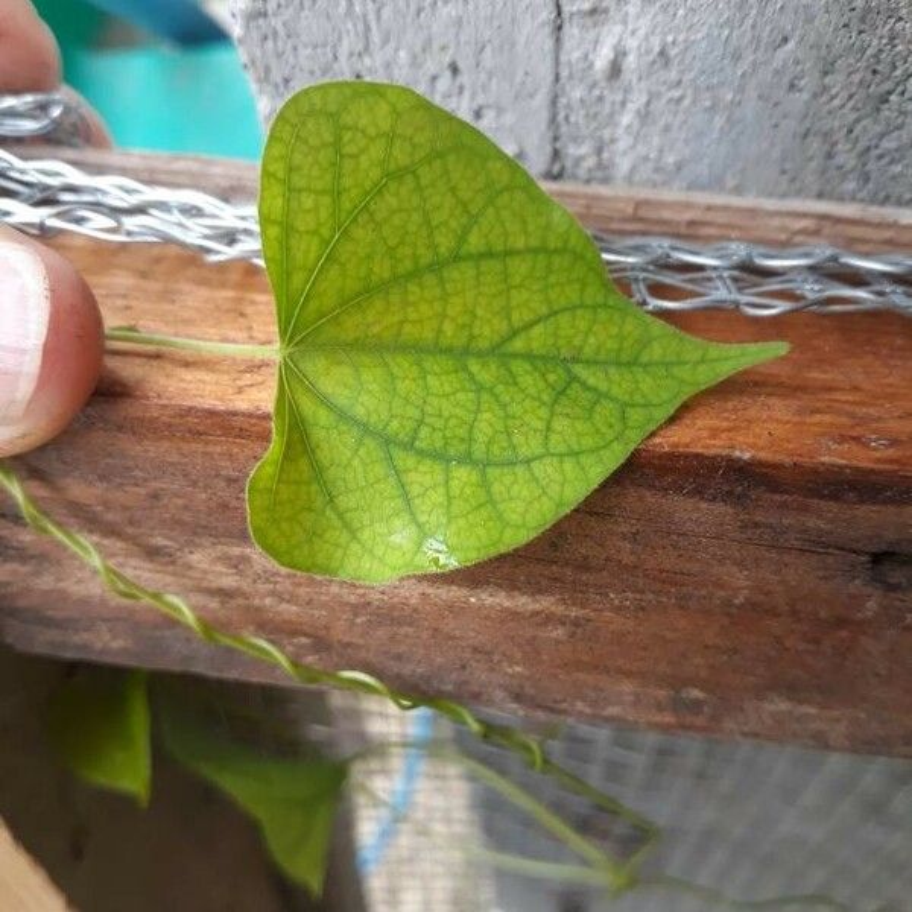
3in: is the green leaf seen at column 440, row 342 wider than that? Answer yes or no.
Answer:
no
